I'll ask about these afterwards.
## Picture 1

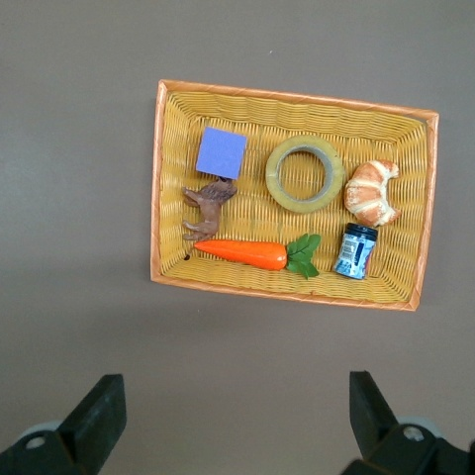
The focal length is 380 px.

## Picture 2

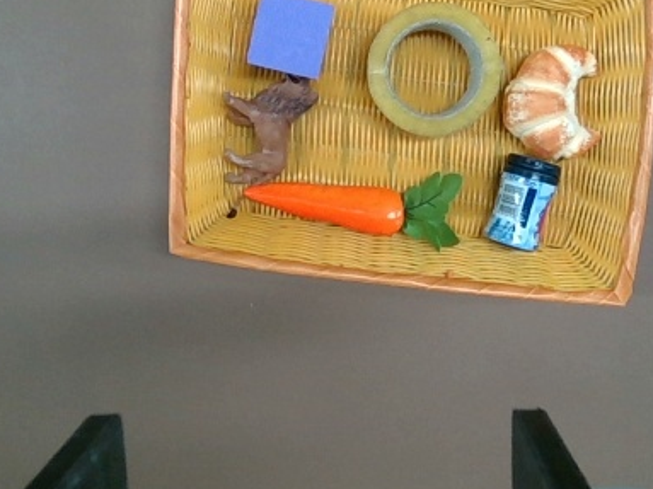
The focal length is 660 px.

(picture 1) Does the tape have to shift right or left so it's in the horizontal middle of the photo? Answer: Left.
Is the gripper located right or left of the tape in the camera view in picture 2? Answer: Left.
